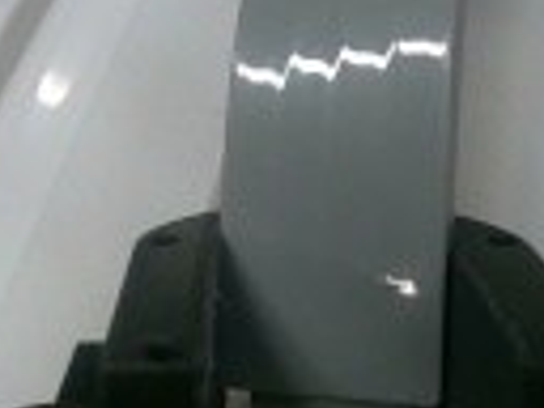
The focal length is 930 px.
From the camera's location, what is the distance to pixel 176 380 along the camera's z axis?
0.073 metres

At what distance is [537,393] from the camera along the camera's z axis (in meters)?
0.074

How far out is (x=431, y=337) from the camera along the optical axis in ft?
0.318

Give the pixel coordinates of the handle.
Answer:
(354,108)

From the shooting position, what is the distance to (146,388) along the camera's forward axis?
7.3cm
